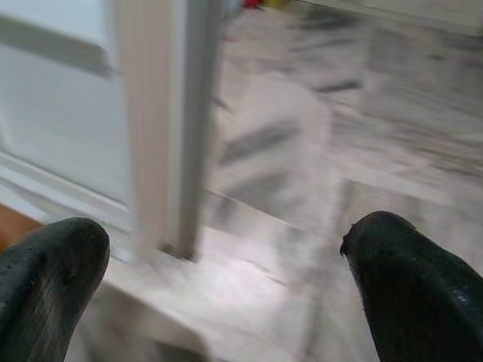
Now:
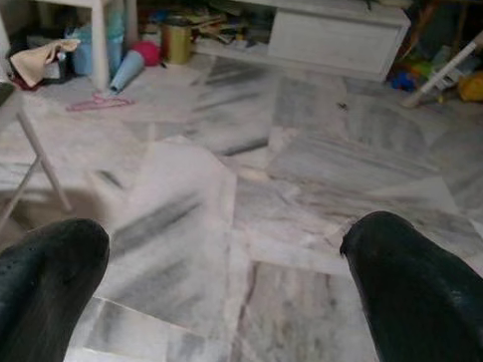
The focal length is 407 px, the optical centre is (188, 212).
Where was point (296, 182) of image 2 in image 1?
[387, 121]
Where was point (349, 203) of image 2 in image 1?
[438, 143]
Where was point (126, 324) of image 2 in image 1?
[241, 214]
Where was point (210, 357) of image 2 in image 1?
[311, 246]
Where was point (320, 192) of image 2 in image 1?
[410, 131]
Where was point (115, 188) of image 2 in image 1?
[222, 110]
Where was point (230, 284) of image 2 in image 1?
[327, 195]
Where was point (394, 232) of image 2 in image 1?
on the gripper
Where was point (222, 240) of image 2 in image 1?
[320, 161]
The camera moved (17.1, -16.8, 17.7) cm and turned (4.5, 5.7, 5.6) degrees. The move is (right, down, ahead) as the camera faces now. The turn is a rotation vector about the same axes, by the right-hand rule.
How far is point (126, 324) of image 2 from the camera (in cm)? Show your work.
Match in image 1: (241, 214)
Lens distortion: small
With the camera's turn undone = (241, 214) rotated by (-4.5, -5.7, -5.6) degrees = (202, 243)
Shift in y = 243 − 324 = -81 px
Pixels from centre = 243 − 212 = 31 px
Depth = (focal length × move down − pixels from centre × move ahead) ÷ shift = (407 × (-16.8) − 31 × 17.7) ÷ (-81) = (-6837.6 − 548.7) ÷ (-81) = -7386.3 ÷ (-81) = 91.2 cm
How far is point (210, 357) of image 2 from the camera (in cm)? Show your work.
Match in image 1: (311, 246)
Lens distortion: small
With the camera's turn undone = (311, 246) rotated by (-4.5, -5.7, -5.6) degrees = (273, 267)
Shift in y = 267 − 357 = -90 px
Pixels from centre = 267 − 212 = 55 px
Depth = (focal length × move down − pixels from centre × move ahead) ÷ shift = (407 × (-16.8) − 55 × 17.7) ÷ (-90) = (-6837.6 − 973.5) ÷ (-90) = -7811.1 ÷ (-90) = 86.8 cm
